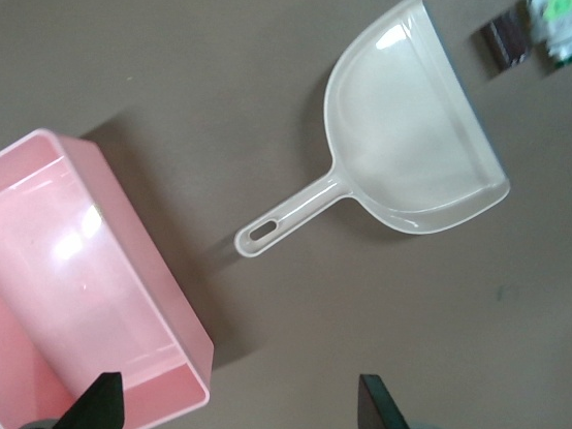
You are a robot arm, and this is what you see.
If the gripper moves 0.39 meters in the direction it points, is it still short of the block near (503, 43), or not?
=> No.
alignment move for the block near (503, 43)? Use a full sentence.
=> For a straight-on approach to the block near (503, 43), shift the end effector 0.255 meters right and 0.249 meters up.
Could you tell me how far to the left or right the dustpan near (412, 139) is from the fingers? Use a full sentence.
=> For the fingers to line up with the dustpan near (412, 139), the hand should shift 0.174 meters right.
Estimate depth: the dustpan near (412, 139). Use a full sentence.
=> The dustpan near (412, 139) appears at a camera distance of 0.444 meters.
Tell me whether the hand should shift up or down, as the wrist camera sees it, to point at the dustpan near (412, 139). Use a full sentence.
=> For pointing at the dustpan near (412, 139), the required shift in the wrist image is up.
